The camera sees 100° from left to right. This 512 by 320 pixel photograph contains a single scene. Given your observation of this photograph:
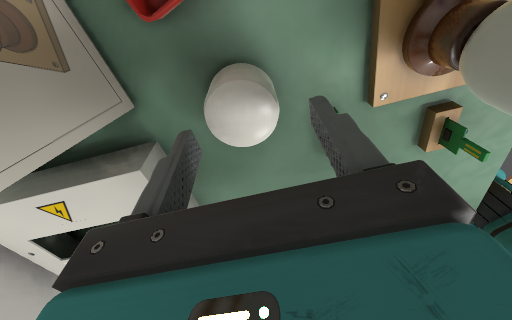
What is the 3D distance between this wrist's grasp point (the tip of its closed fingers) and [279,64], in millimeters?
71

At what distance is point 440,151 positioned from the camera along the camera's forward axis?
0.824 ft

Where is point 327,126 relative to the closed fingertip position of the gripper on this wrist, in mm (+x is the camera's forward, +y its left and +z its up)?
(-41, -39, -6)

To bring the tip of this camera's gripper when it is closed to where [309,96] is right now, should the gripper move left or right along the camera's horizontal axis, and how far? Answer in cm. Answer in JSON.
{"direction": "right", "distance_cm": 5.3}

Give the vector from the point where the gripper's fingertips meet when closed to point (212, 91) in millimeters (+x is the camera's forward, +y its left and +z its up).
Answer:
(4, 28, 26)

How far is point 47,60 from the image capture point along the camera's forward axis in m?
0.145

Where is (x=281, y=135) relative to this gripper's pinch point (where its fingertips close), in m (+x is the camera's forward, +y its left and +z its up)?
(0.078, -0.030, 0.003)

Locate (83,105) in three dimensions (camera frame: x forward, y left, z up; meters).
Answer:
(0.165, 0.131, 0.041)

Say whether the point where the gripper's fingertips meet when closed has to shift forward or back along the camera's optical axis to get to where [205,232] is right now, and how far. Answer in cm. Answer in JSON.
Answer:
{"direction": "back", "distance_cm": 8.9}

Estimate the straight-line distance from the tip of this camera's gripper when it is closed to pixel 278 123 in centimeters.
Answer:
7.5

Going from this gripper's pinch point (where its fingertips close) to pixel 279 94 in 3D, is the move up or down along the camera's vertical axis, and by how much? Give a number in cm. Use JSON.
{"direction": "up", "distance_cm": 3.7}

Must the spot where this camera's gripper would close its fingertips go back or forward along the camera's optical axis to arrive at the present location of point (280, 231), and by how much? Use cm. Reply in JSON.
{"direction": "back", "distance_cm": 9.5}

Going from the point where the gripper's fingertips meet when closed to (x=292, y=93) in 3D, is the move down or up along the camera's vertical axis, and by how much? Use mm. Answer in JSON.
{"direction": "up", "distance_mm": 38}

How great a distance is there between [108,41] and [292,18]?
144 millimetres

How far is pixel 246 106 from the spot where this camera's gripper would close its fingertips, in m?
0.017

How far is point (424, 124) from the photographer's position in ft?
0.735

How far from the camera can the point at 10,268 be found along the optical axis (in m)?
0.275

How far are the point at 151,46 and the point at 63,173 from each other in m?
0.163

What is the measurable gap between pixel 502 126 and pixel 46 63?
0.415 meters

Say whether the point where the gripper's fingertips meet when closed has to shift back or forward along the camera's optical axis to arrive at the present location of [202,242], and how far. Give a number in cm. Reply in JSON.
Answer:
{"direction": "back", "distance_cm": 9.1}
